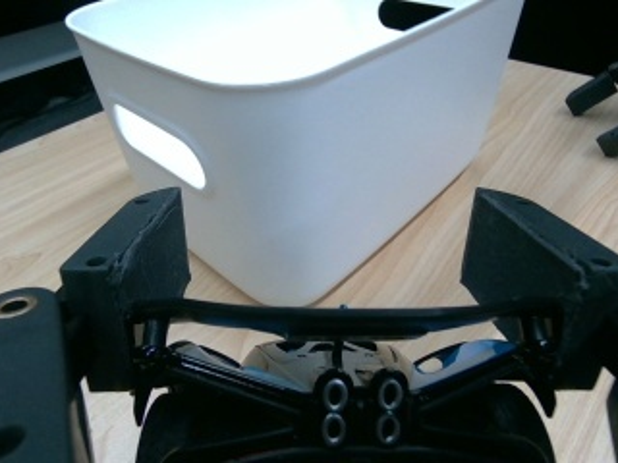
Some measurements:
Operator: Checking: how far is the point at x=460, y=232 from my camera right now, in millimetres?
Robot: The point at x=460, y=232 sits about 305 millimetres away.
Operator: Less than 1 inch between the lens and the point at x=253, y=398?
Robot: no
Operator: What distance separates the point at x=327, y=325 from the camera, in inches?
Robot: About 2.8 inches from the camera.
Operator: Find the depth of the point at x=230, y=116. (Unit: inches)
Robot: It's roughly 6.2 inches from the lens.
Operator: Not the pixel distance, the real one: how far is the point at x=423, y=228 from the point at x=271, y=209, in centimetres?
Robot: Around 15.6 centimetres.
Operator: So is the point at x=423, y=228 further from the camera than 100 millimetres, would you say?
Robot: yes
